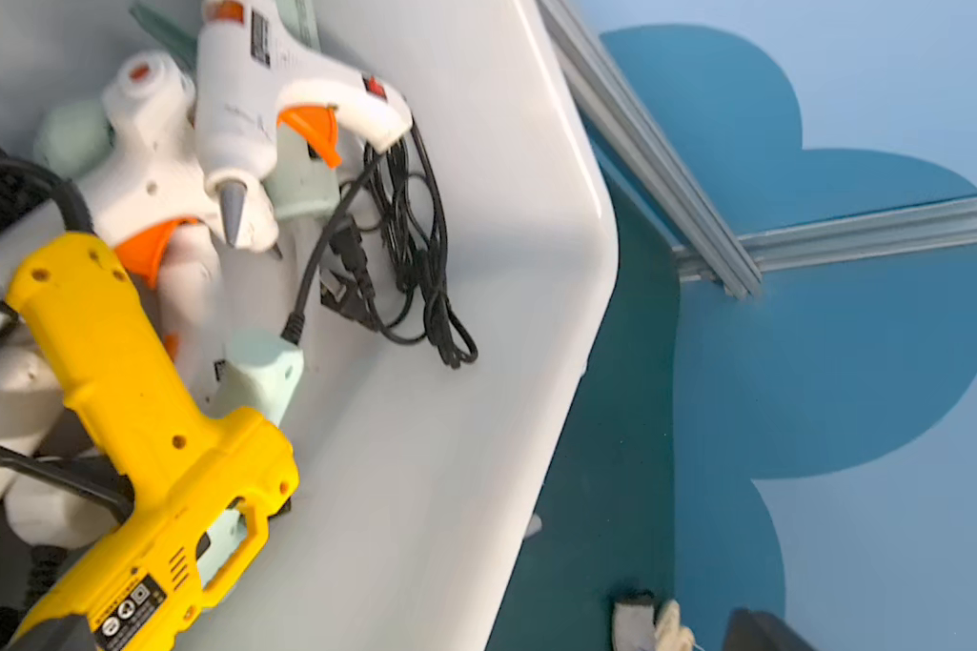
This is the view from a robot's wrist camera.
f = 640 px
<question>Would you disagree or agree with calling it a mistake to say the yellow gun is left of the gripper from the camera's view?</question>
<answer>Disagree</answer>
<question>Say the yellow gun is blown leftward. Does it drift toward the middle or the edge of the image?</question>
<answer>The edge</answer>
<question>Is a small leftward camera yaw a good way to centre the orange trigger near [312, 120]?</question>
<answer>Yes</answer>
